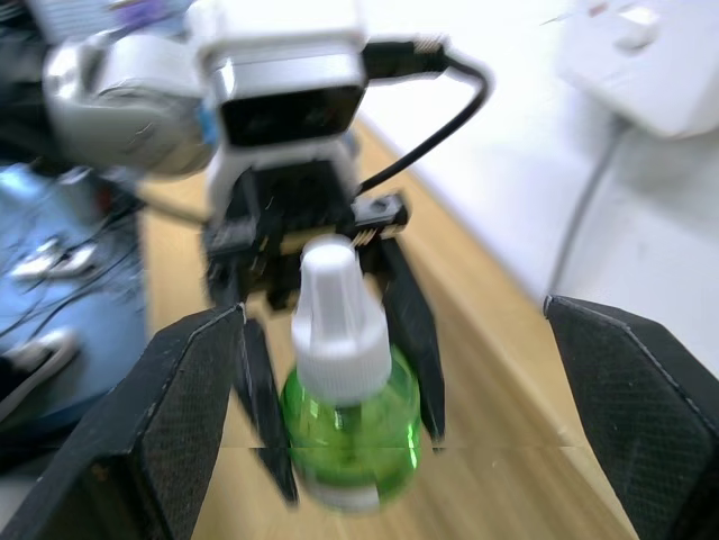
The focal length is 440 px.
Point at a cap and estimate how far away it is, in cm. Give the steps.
Position in the image: (334, 308)
Opposite edges: (291, 329), (384, 313)
Span in pixels = sqrt((384 - 291)**2 + (329 - 313)**2) = 94 px
Real span ~ 2.4 cm
Distance = focal length * real span / span in pixels = 440 * 2.4 / 94 = 11.2 cm
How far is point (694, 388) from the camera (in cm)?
6.3
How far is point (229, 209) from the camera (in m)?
0.167
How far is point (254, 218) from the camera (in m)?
0.153
